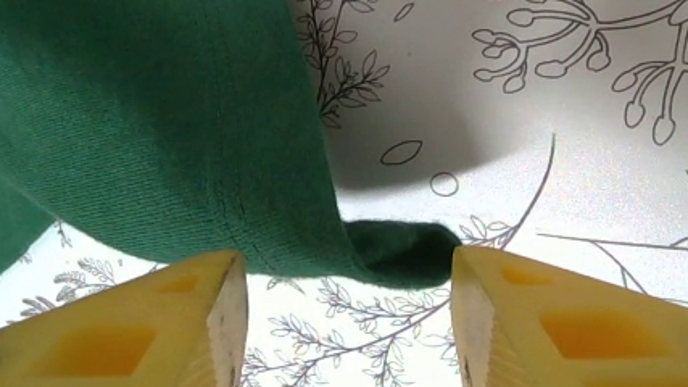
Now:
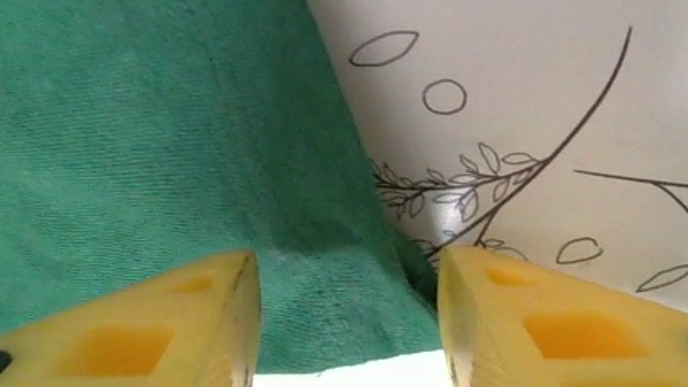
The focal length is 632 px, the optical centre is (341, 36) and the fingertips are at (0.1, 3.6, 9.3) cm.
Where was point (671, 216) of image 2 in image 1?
[606, 265]
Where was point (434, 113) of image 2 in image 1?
[439, 196]
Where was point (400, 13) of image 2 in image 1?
[409, 129]
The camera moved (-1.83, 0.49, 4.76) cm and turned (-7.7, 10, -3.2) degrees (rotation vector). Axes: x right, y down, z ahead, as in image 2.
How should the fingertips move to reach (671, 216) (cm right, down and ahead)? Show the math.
Same point in image 1: (606, 265)
Lens distortion: small
Corrected for the turn = (606, 265) rotated by (7.7, -10, 3.2) degrees = (467, 174)
Parallax in x = 467 - 671 = -204 px
Pixels from centre = 467 - 341 = 126 px
Depth = (focal length × move right - pixels from centre × move ahead) / parallax = (632 × (-1.83) - 126 × 4.76) / (-204) = (-1156.56 - 599.76) / (-204) = -1756.32 / (-204) = 8.6 cm
Right of the camera = (x - centre x) × depth / focal length = (671 - 341) × 8.6 / 632 = 4.5 cm
Down from the camera = (y - centre y) × depth / focal length = (216 - 36) × 8.6 / 632 = 2.4 cm
From the fingertips = (right, down, depth) - fingertips = (4.5, 2.4, 8.6) - (0.1, 3.6, 9.3) = (4.4, -1.2, -0.7) cm
Between the fingers? maybe
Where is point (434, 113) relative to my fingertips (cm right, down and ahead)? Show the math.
Same point in image 1: (439, 196)
Lens distortion: small
Corrected for the turn = (439, 196) rotated by (7.7, -10, 3.2) degrees = (320, 109)
Parallax in x = 320 - 434 = -114 px
Pixels from centre = 320 - 341 = -21 px
Depth = (focal length × move right - pixels from centre × move ahead) / parallax = (632 × (-1.83) - (-21) × 4.76) / (-114) = (-1156.56 - (-99.96)) / (-114) = -1056.6 / (-114) = 9.3 cm
Right of the camera = (x - centre x) × depth / focal length = (434 - 341) × 9.3 / 632 = 1.4 cm
Down from the camera = (y - centre y) × depth / focal length = (113 - 36) × 9.3 / 632 = 1.1 cm
From the fingertips = (right, down, depth) - fingertips = (1.4, 1.1, 9.3) - (0.1, 3.6, 9.3) = (1.3, -2.5, 0.0) cm
Between the fingers? no
